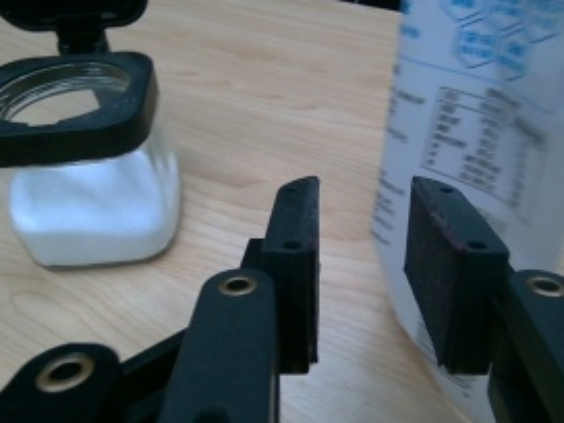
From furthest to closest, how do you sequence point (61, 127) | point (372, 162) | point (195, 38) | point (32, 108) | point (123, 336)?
point (195, 38) > point (372, 162) > point (32, 108) > point (123, 336) > point (61, 127)

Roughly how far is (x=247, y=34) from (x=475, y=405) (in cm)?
40.1

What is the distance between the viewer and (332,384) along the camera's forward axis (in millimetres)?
180

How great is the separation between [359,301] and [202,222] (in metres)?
0.098

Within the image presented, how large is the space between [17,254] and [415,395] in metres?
0.207

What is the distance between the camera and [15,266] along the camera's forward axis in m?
0.238

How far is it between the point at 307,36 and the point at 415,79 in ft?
1.092

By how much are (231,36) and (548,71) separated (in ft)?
1.304

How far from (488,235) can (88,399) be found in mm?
67

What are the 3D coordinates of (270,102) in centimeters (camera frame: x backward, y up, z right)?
(-34.9, 8.4, -0.8)

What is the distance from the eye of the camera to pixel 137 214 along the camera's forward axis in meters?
0.224

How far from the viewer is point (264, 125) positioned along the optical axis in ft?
1.068

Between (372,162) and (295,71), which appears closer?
(372,162)

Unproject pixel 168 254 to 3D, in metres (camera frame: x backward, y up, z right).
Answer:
(-0.239, -0.022, -0.057)

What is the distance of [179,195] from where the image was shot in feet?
0.839

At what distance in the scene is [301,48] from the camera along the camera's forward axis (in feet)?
1.391

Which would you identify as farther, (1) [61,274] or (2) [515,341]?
(1) [61,274]

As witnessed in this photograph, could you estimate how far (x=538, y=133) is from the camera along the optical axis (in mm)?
106

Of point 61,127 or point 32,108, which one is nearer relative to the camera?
point 61,127

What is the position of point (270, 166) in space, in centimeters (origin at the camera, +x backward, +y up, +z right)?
(-28.9, 2.8, -0.7)

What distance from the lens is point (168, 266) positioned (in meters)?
0.232

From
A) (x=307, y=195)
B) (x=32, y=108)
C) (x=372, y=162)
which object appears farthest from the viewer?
(x=372, y=162)

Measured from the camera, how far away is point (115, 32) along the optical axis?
0.470 m
